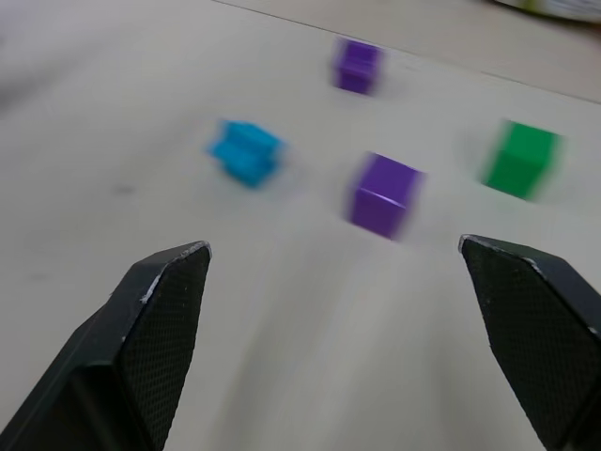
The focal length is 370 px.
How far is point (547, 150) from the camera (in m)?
0.19
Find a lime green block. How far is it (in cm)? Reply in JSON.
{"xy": [527, 149], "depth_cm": 19.1}
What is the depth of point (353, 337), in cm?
14.8
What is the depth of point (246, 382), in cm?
13.6
